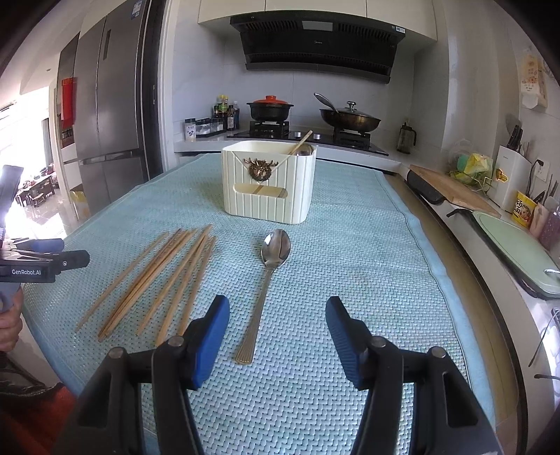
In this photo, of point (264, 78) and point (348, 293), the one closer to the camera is point (348, 293).
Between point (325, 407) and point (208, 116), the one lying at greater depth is point (208, 116).
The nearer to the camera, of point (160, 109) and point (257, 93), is point (160, 109).
